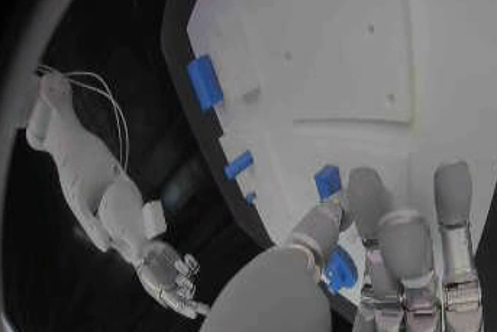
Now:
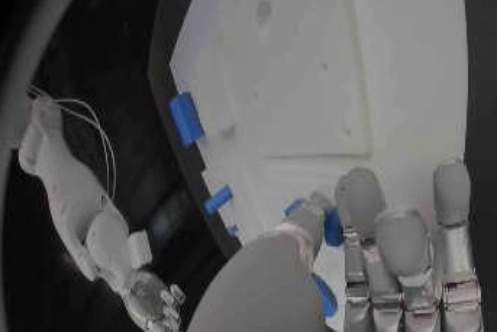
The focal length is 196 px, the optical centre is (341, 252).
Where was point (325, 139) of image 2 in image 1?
[365, 104]
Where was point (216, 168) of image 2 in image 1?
[236, 134]
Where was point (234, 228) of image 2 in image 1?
[251, 195]
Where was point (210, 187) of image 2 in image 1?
[228, 154]
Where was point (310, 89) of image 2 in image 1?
[352, 50]
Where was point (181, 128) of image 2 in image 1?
[198, 93]
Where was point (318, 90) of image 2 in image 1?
[360, 52]
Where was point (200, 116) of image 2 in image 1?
[220, 80]
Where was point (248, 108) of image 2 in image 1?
[277, 68]
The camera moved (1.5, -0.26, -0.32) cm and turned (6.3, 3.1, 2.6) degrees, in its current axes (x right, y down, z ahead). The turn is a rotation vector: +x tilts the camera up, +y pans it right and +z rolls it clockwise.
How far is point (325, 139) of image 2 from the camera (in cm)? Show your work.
In image 1: (365, 104)
Lens distortion: too large to triangulate
Estimated depth ≈ 11.2 cm
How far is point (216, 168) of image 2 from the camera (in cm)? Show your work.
In image 1: (236, 134)
Lens distortion: too large to triangulate
Estimated depth ≈ 23.9 cm
